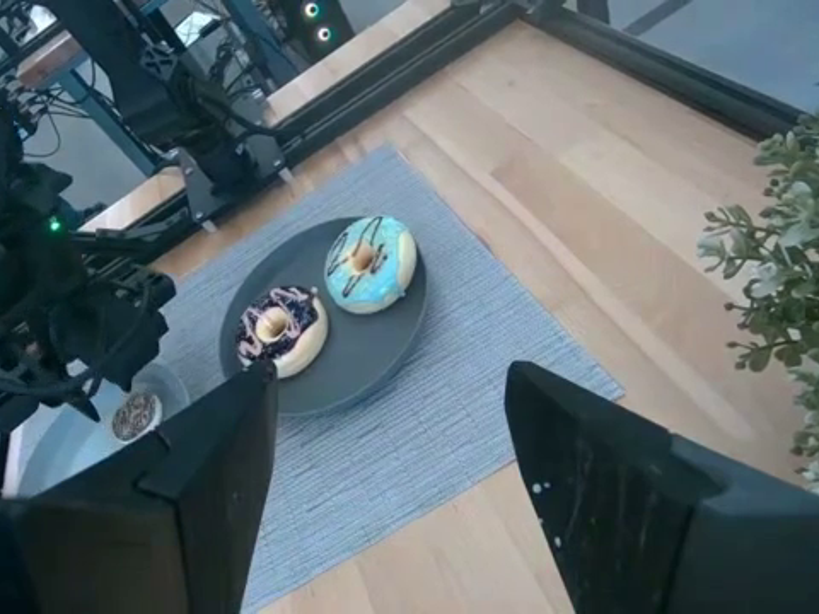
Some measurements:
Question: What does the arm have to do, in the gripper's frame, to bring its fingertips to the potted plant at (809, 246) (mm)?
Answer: Right 129 mm, then up 14 mm, then forward 64 mm.

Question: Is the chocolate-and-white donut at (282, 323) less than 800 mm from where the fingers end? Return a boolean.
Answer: True

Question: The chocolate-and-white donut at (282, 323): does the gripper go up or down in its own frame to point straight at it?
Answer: Down.

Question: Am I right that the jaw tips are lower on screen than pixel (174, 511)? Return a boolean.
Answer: False.

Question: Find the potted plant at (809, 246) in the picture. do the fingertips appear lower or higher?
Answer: Lower.

